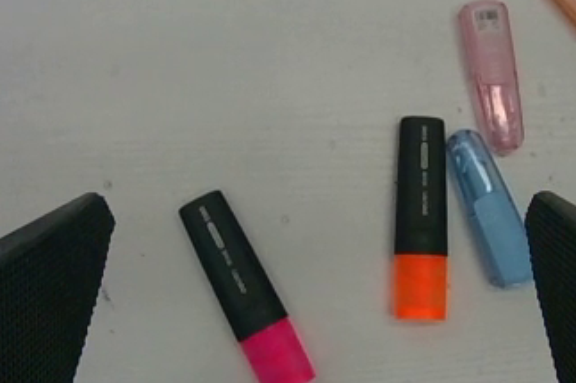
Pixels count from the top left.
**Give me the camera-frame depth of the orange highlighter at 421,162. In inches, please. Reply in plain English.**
The distance from the camera to the orange highlighter at 421,162 is 14.2 in.

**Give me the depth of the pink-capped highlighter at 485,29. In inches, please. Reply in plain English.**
The distance from the camera to the pink-capped highlighter at 485,29 is 14.9 in.

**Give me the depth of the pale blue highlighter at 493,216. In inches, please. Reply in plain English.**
The distance from the camera to the pale blue highlighter at 493,216 is 14.1 in.

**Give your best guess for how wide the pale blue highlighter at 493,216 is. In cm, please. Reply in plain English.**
Width-wise, the pale blue highlighter at 493,216 comes in at 2.4 cm.

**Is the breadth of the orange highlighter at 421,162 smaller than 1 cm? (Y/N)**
N

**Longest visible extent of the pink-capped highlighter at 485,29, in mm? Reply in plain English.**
The object referred to as the pink-capped highlighter at 485,29 is roughly 86 mm long.

